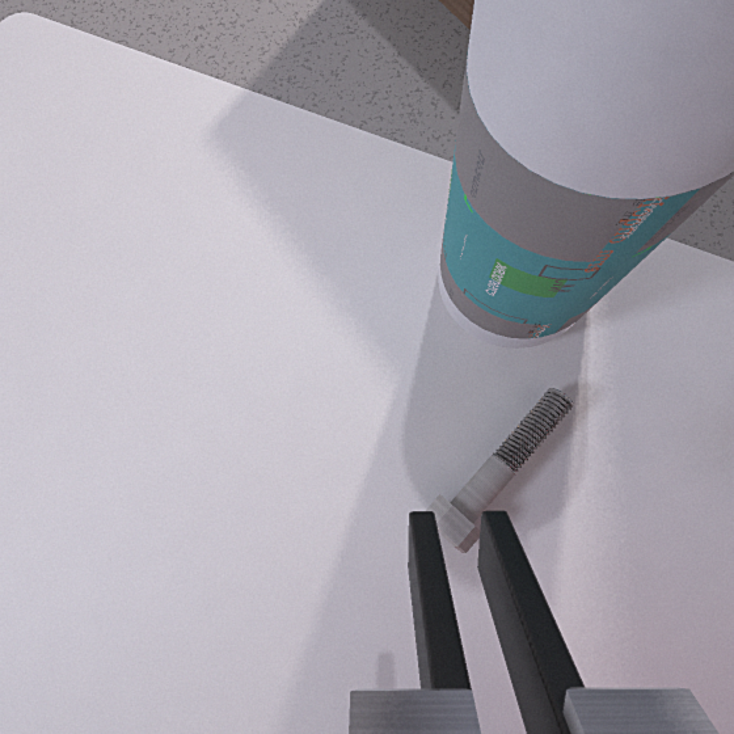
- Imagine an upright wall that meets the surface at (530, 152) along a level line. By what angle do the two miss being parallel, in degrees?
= 0
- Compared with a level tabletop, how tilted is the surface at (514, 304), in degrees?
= 90
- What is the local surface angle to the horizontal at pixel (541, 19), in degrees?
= 62
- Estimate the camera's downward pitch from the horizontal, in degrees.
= 76
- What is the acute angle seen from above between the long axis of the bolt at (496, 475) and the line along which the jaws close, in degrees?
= 47
